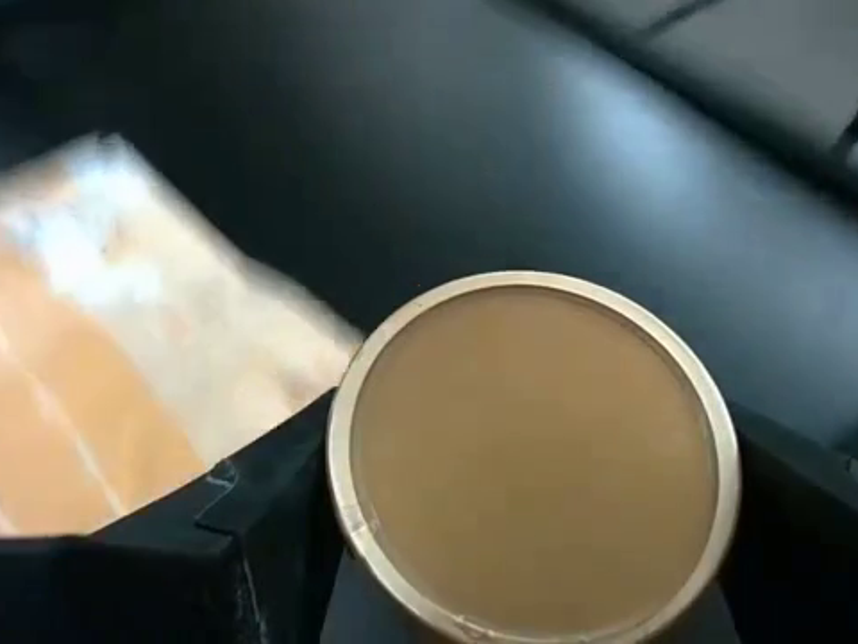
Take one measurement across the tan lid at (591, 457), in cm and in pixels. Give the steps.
Actual span: about 5.8 cm
Opposite edges: (329, 457), (737, 457)
Span in the image = 737 - 329 = 408 px
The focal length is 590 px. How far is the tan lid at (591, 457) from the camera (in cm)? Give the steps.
Depth = focal length * actual span / span in the image = 590 * 5.8 / 408 = 8.4 cm
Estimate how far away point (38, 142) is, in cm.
32.0
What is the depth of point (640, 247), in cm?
29.7
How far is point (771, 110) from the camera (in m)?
0.35
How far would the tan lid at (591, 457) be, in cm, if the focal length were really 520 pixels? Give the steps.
Depth = focal length * actual span / span in the image = 520 * 5.8 / 408 = 7.4 cm
